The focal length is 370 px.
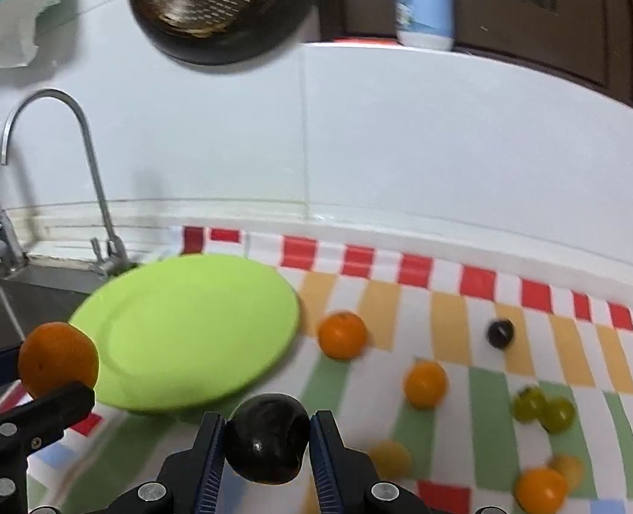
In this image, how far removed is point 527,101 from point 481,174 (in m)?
0.099

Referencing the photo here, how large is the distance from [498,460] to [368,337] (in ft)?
0.505

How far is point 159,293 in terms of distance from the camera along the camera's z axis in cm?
36.3

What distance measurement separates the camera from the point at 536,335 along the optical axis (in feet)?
1.056

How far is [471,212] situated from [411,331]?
16.0cm

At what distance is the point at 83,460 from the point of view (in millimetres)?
187

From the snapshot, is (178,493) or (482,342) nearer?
(178,493)

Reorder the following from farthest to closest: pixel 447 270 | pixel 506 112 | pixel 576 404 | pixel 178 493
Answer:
pixel 447 270 → pixel 506 112 → pixel 576 404 → pixel 178 493

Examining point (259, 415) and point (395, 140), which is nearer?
point (259, 415)

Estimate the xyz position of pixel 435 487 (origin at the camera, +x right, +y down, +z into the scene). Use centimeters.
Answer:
(7.9, 13.7, 18.9)

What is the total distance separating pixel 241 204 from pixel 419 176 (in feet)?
0.704

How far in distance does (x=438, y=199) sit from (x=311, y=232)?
0.150 m

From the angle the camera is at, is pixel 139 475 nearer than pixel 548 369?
Yes

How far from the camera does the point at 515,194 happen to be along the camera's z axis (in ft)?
1.199

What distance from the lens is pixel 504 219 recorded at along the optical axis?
38.1 centimetres

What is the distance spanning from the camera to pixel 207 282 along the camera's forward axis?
1.238 feet

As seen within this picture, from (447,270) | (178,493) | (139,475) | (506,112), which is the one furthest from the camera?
(447,270)

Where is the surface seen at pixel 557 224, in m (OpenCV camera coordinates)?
(0.280, -0.050, 0.364)

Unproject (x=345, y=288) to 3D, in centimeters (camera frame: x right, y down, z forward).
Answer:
(3.0, 3.2, 38.5)

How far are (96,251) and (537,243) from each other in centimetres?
51.1

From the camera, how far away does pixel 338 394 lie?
0.847 ft

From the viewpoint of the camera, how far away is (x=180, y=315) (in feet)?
1.091

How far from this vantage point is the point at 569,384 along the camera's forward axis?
26.3cm
